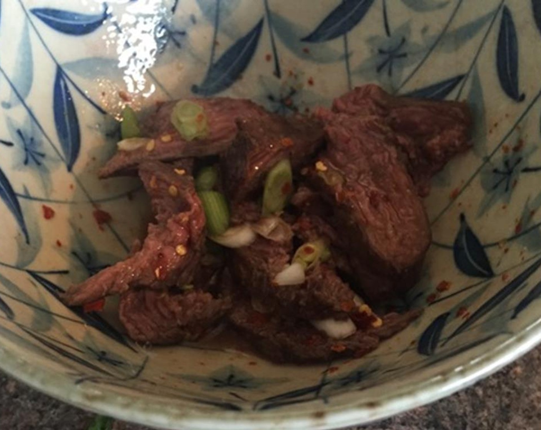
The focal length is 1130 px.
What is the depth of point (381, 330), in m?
0.308
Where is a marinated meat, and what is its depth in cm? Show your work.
Pixel: (327, 205)
Edges: (67, 302), (467, 146)
Size in the image = sqrt((467 - 67)^2 + (302 - 146)^2) = 429 px
True size: about 12.4 cm
Depth = focal length * true size / size in the image = 1130 * 12.4 / 429 = 32.7 cm
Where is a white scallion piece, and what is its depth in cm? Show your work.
Pixel: (335, 327)
Edges: (311, 323), (356, 330)
Size in the image = sqrt((356 - 311)^2 + (330 - 323)^2) = 46 px
True size: about 1.3 cm
Depth = focal length * true size / size in the image = 1130 * 1.3 / 46 = 31.9 cm
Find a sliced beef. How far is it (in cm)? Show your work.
Pixel: (372, 204)
Edges: (343, 114), (400, 293)
Size in the image = sqrt((400 - 343)^2 + (293 - 114)^2) = 188 px
True size: about 5.4 cm
Depth = focal length * true size / size in the image = 1130 * 5.4 / 188 = 32.5 cm
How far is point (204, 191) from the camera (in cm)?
34.1
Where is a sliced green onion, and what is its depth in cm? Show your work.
Pixel: (277, 187)
Edges: (269, 215), (286, 159)
Size in the image = sqrt((286 - 269)^2 + (215 - 159)^2) = 59 px
True size: about 1.7 cm
Depth = focal length * true size / size in the image = 1130 * 1.7 / 59 = 32.6 cm
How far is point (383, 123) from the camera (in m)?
0.342
